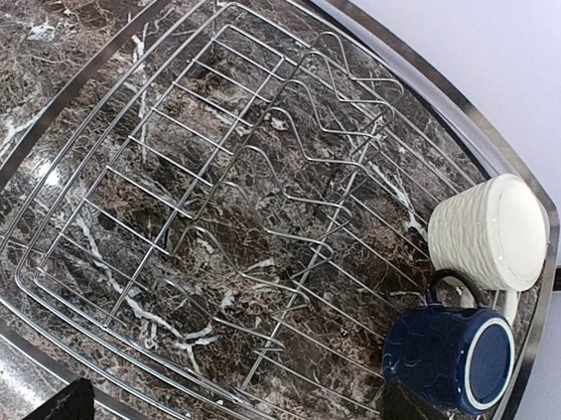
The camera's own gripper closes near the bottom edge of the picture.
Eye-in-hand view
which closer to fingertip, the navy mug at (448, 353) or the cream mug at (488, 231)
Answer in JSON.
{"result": "navy mug"}

